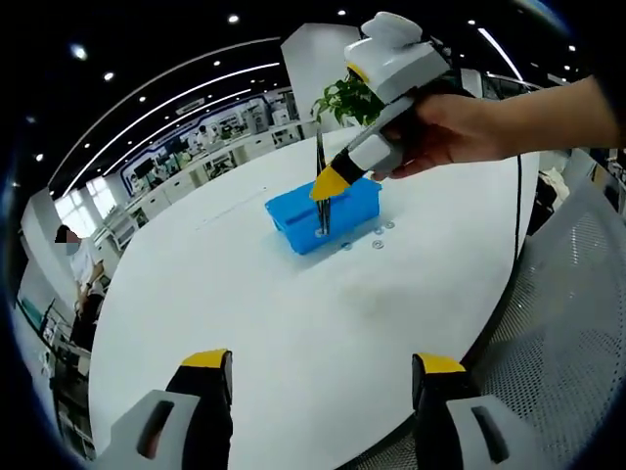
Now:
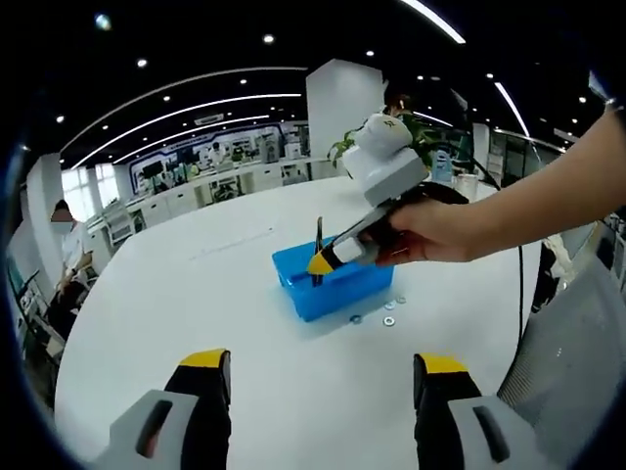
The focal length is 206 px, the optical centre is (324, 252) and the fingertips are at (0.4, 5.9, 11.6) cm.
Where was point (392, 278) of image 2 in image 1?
[379, 208]
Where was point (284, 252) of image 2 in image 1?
[276, 199]
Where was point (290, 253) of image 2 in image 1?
[282, 199]
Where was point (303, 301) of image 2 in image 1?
[298, 237]
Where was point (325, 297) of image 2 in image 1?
[317, 230]
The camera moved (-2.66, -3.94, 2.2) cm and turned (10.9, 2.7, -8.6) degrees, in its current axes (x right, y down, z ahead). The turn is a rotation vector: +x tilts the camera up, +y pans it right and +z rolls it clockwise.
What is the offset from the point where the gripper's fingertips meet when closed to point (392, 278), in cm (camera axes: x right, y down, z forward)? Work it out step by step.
Match in image 1: (379, 208)
Lens distortion: too large to triangulate
Estimated depth ≈ 31.4 cm
Right of the camera ≈ 10.9 cm
Down from the camera ≈ 4.1 cm
Offset = (right, down, depth) − fingertips = (10.9, 4.1, 31.4) − (0.4, 5.9, 11.6) = (10.5, -1.8, 19.8) cm
Is that point where the fingertips would close? no
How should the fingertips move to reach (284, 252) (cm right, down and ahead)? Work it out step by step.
Match in image 1: (276, 199)
Lens distortion: too large to triangulate
Estimated depth ≈ 32.9 cm
Right of the camera = (x − centre x) × depth / focal length = (284 − 324) × 32.9 / 206 = -6.4 cm
Down from the camera = (y − centre y) × depth / focal length = (252 − 252) × 32.9 / 206 = 0.0 cm
Offset = (right, down, depth) − fingertips = (-6.4, 0.0, 32.9) − (0.4, 5.9, 11.6) = (-6.8, -5.9, 21.3) cm
Is that point where the fingertips would close? no
